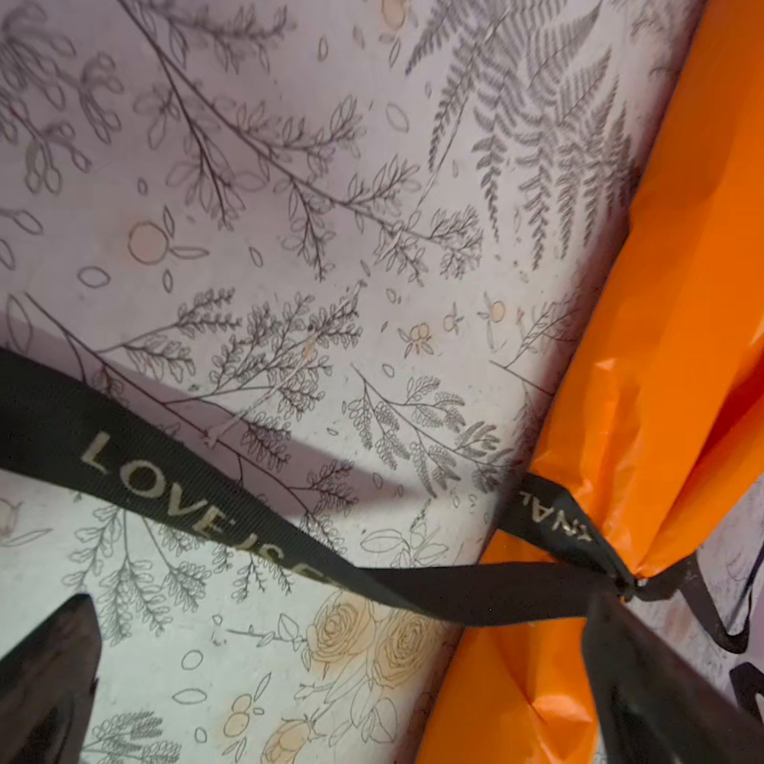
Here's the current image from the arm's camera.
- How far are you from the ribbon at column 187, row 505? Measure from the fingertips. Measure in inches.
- 2.0 inches in a straight line.
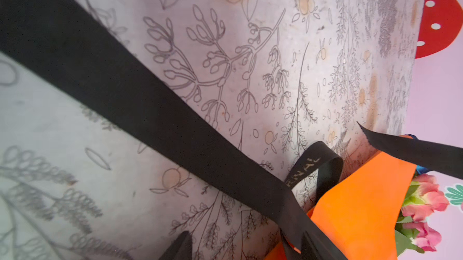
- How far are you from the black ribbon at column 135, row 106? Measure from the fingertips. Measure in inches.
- 3.2 inches in a straight line.
